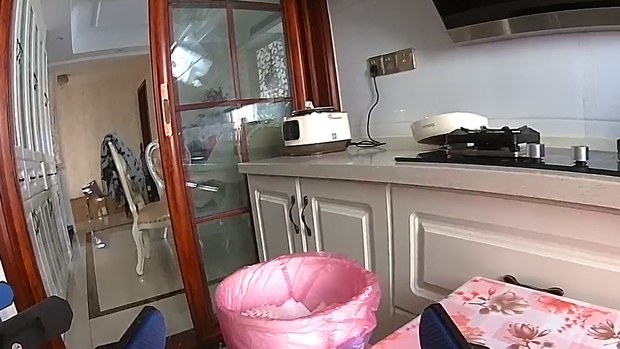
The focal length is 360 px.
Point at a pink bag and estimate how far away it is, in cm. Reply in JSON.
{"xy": [295, 340], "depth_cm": 42.2}
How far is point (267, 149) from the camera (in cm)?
171.3
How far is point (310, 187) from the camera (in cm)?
107.9
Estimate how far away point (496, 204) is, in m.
0.583
